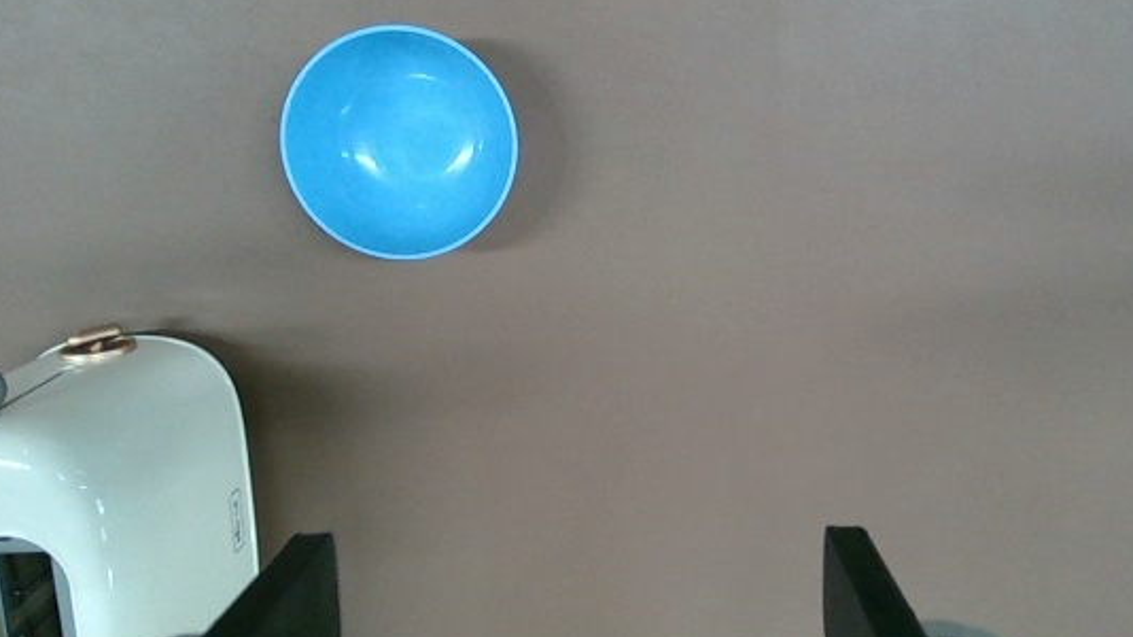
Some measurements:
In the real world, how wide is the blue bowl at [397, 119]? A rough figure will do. 13 centimetres
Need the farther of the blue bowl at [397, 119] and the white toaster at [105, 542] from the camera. the blue bowl
